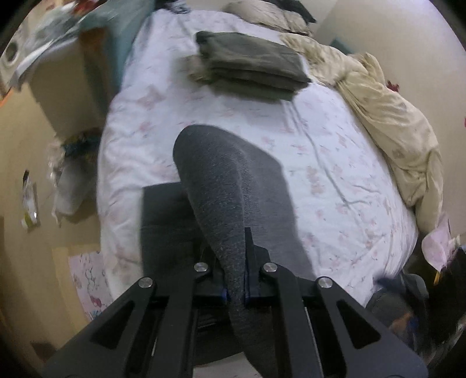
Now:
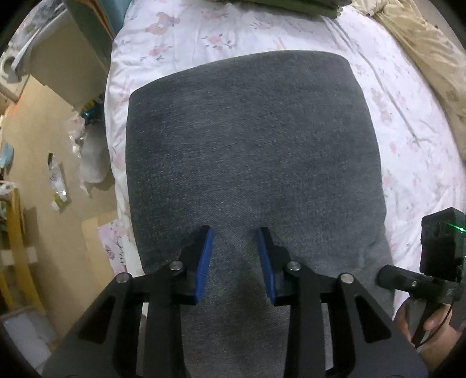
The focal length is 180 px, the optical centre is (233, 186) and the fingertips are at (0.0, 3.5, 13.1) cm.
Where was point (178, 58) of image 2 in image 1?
[159, 140]
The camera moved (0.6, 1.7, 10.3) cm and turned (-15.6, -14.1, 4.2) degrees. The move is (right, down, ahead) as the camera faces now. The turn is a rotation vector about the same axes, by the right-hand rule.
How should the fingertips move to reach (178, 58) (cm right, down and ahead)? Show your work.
Match in image 1: (159, 140)
Lens distortion: too large to triangulate
Depth ≈ 19.2 cm
Right of the camera ≈ -7.5 cm
Down from the camera ≈ -17.5 cm
From the fingertips = (right, down, depth) - fingertips = (-7.5, -17.5, 19.2) - (0.0, 3.5, 13.1) = (-7.5, -21.0, 6.1) cm
Between the fingers? no
